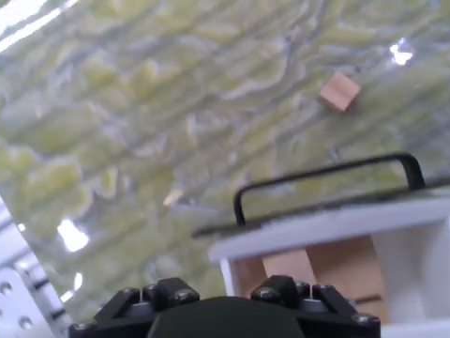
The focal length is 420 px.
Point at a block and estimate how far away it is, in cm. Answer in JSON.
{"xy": [339, 90], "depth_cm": 43.2}
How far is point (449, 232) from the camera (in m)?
0.30
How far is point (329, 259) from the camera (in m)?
0.34
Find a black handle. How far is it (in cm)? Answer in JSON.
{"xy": [409, 161], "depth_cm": 33.9}
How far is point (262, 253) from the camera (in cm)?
31.5
